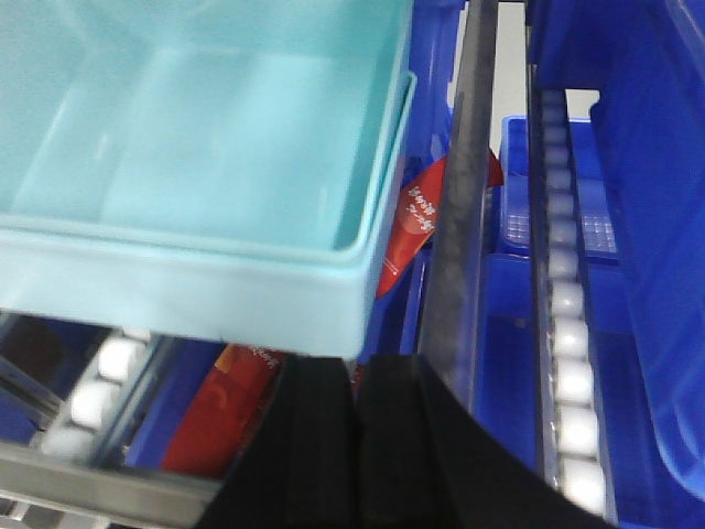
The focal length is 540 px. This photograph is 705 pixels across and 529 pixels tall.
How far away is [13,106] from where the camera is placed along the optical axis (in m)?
0.41

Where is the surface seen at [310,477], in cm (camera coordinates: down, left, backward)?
(3.3, 0.6, -7.7)

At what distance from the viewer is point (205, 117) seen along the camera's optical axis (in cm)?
44.4

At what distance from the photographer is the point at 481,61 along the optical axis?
0.51m

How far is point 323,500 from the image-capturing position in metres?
0.07

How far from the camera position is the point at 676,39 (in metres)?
0.35

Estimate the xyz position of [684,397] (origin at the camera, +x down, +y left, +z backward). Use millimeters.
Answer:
(91, -200, -330)

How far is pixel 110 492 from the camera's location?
1.066 ft

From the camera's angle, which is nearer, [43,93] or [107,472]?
[107,472]

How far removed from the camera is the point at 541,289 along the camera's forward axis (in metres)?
0.42

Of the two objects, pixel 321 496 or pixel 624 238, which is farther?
pixel 624 238

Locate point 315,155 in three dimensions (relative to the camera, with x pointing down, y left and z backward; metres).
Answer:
(-0.071, 0.028, -0.421)

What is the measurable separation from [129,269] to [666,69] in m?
0.36

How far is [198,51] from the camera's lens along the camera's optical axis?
0.46 meters

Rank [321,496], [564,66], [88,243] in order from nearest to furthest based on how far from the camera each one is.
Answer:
[321,496] < [88,243] < [564,66]

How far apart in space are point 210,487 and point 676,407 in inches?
11.28

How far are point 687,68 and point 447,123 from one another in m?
0.24

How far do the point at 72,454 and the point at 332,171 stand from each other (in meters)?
0.25

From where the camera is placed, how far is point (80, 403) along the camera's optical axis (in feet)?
1.16

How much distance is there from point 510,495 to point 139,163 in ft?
1.36

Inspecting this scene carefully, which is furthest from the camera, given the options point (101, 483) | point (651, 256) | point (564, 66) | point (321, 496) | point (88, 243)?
point (564, 66)

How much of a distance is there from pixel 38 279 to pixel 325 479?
25.3cm

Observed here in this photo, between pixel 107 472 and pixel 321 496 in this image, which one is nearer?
pixel 321 496
